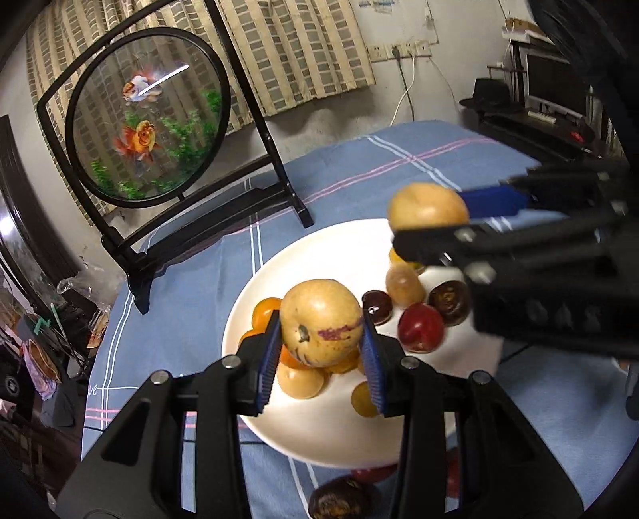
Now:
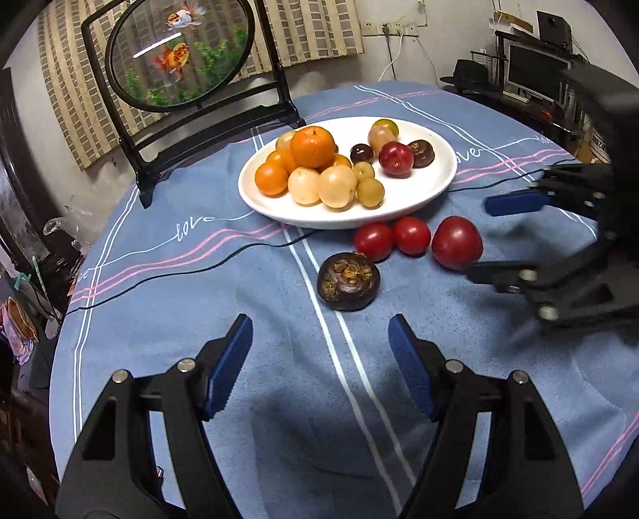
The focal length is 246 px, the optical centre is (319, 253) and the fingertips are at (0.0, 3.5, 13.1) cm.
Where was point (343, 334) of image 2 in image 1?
out of view
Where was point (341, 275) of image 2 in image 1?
[331, 512]
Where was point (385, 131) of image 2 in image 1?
[407, 280]
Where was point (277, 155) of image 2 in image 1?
[267, 309]
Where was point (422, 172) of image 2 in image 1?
[457, 333]
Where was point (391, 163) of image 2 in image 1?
[413, 344]
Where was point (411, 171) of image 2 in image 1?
[443, 335]
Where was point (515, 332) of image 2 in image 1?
out of view
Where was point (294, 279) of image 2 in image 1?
[288, 491]
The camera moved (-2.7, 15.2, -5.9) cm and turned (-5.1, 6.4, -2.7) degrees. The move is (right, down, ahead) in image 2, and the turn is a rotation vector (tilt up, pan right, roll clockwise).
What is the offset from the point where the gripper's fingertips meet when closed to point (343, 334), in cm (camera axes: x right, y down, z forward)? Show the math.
Same point in image 1: out of view, so can't triangulate
Depth ≈ 16.1 cm
Right of the camera ≈ 1.6 cm
Down from the camera ≈ 5.6 cm
From the fingertips = (right, down, depth) − fingertips = (1.6, 5.6, 16.1) − (0.0, 3.5, 13.1) = (1.6, 2.1, 3.0) cm
Between the fingers? no
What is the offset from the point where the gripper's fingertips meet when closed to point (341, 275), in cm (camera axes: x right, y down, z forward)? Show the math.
Same point in image 1: (331, 512)
Lens distortion: too large to triangulate
Depth ≈ 16.8 cm
Right of the camera = (x − centre x) × depth / focal length = (341 − 319) × 16.8 / 246 = 1.5 cm
Down from the camera = (y − centre y) × depth / focal length = (275 − 253) × 16.8 / 246 = 1.5 cm
From the fingertips = (right, down, depth) − fingertips = (1.5, 1.5, 16.8) − (0.0, 3.5, 13.1) = (1.5, -2.0, 3.7) cm
Between the fingers? no
